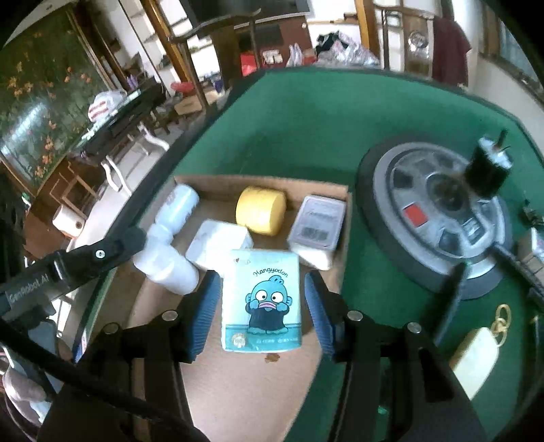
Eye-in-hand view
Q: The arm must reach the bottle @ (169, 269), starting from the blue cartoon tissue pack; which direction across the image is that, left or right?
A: left
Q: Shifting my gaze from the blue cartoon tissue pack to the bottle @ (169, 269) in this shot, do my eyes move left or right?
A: left
